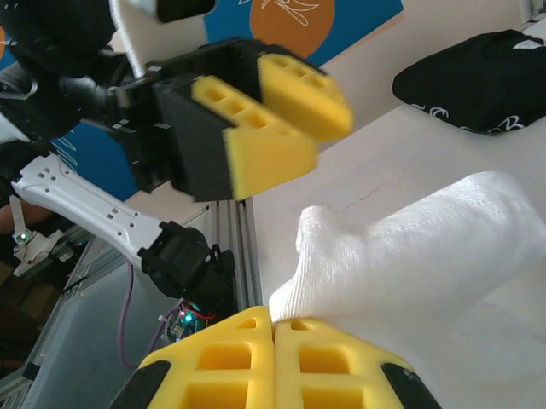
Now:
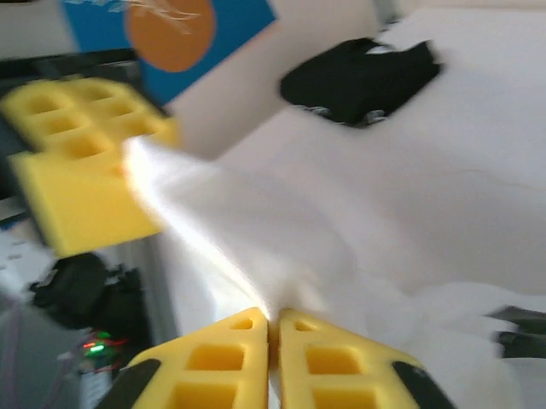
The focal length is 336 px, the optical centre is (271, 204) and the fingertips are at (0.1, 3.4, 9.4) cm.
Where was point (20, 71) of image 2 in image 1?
[186, 67]
